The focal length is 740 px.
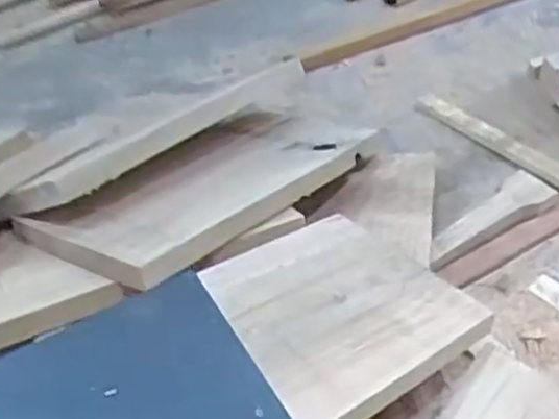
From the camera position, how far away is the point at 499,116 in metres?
1.572

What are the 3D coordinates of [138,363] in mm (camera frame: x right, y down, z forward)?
(-75, 82, 396)

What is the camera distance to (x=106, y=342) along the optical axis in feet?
1.333

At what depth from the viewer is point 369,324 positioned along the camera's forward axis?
1.021 meters

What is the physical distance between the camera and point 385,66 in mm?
1799

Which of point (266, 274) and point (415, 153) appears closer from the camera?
point (266, 274)

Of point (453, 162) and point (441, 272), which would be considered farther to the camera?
point (453, 162)

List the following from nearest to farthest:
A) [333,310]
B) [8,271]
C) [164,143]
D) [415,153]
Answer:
[333,310]
[8,271]
[164,143]
[415,153]

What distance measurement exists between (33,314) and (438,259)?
67.6 cm

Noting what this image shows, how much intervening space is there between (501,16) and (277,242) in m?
1.073

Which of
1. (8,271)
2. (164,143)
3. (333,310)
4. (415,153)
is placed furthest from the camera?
(415,153)

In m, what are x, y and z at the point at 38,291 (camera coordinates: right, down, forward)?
(-0.367, 0.125, 1.137)

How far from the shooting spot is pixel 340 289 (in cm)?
107.4

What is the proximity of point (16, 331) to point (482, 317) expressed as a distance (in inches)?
26.11

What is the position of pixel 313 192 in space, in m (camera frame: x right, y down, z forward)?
(0.059, -0.030, 1.285)

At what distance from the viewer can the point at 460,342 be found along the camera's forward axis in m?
1.025

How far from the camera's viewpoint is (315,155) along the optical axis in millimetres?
1346

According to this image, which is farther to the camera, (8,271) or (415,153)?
(415,153)

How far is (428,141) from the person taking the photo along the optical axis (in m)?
1.496

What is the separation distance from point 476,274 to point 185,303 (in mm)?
943

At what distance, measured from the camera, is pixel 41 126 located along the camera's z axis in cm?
177.9

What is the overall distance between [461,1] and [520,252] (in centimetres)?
87.3

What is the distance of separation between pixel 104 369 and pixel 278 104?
1.232 meters
